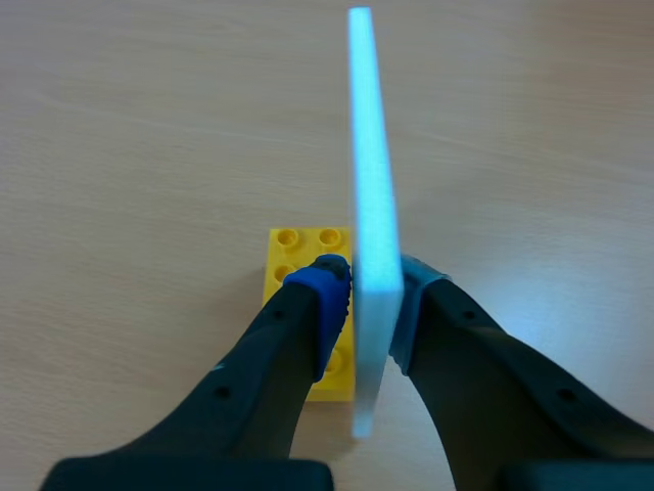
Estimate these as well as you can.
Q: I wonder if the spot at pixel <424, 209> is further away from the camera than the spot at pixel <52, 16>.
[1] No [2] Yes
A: [1]
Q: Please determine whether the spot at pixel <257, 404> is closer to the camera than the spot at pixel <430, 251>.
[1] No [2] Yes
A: [2]
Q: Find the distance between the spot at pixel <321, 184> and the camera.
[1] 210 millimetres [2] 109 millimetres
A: [1]
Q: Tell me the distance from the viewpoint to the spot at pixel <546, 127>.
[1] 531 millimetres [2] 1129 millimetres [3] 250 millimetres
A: [3]
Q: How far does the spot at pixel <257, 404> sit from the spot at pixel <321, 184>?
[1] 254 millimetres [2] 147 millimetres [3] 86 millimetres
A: [2]
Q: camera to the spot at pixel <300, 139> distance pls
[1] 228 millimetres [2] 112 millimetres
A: [1]
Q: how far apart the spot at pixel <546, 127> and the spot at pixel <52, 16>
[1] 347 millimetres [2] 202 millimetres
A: [1]
